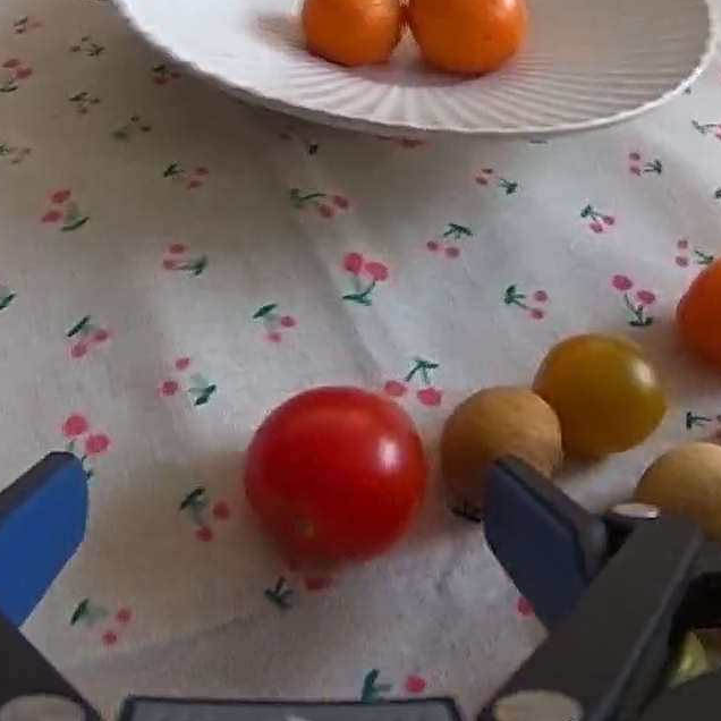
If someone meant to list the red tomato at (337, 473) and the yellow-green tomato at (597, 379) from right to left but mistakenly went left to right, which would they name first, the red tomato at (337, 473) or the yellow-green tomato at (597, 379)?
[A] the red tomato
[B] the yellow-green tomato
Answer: [A]
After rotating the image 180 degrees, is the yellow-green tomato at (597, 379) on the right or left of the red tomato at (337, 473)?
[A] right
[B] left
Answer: [B]
